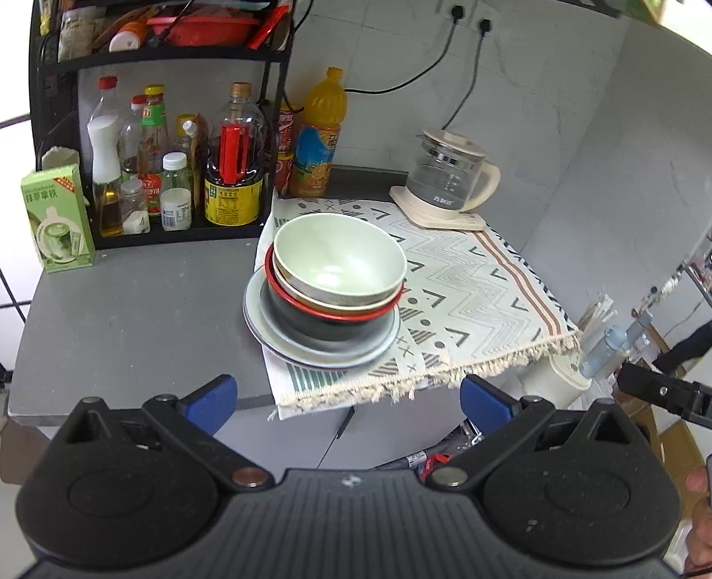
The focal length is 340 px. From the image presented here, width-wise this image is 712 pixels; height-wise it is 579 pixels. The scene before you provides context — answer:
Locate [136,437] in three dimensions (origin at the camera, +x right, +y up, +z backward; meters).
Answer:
(-0.062, -0.042, -0.075)

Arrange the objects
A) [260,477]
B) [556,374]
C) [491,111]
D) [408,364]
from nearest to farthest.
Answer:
[260,477]
[408,364]
[491,111]
[556,374]

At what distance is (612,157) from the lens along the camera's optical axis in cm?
87.0

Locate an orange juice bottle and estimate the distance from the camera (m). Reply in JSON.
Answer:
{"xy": [319, 138], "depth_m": 0.585}

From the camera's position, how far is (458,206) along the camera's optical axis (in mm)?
704

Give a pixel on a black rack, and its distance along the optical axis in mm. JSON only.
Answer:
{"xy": [187, 234], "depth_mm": 492}

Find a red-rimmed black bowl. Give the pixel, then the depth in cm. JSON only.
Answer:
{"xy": [335, 325], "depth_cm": 35.1}

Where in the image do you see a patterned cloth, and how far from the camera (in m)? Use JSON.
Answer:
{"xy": [472, 284], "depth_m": 0.605}

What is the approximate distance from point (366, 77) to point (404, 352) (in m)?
0.547

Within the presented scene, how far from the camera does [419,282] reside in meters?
0.569

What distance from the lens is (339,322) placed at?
34.5 cm

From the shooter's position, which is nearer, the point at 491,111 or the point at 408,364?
the point at 408,364

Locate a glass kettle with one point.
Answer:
(449,174)

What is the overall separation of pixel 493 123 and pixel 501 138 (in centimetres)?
6.9

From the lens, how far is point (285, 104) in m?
0.551

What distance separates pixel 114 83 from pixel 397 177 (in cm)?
65.7

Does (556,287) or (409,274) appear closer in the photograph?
(409,274)

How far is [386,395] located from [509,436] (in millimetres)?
366

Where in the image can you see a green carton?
[57, 220]

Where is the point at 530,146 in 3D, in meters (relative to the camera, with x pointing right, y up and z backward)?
(0.552, 0.455, -0.906)

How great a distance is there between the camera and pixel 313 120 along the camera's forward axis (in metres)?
0.567

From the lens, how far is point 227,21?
319 mm

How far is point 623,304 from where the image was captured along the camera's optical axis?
2.976 ft
